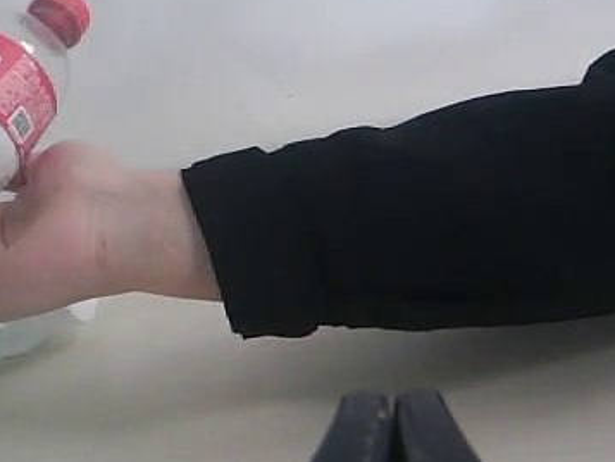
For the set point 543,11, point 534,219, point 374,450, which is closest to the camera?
point 374,450

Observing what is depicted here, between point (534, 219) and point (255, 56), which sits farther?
point (255, 56)

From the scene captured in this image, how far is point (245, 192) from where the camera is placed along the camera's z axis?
0.960 ft

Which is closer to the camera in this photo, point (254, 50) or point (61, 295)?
point (61, 295)

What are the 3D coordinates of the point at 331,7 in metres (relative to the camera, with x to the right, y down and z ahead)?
(0.015, -0.137, 0.521)

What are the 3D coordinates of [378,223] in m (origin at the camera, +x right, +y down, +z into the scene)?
(0.024, -0.003, 0.283)

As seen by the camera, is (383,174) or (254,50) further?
(254,50)

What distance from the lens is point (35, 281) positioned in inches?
11.49

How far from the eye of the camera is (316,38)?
531mm

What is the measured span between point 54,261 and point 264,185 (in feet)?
0.239

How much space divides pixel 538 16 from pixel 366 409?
1.509ft

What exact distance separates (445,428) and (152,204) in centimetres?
20.8

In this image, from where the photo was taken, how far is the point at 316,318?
297 millimetres

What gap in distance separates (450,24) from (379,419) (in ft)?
1.486

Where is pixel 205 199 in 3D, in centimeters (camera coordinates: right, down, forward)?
(-3.4, -1.1, 29.3)

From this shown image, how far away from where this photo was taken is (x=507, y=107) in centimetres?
29.3

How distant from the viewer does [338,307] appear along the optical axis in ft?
0.966

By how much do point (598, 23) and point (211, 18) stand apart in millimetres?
241

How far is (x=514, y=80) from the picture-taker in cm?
53.8

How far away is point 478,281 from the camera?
0.938 feet

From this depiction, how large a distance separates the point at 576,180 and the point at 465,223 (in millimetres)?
40

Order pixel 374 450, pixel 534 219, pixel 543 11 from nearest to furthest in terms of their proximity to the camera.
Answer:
pixel 374 450 < pixel 534 219 < pixel 543 11

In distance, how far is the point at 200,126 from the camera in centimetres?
56.8
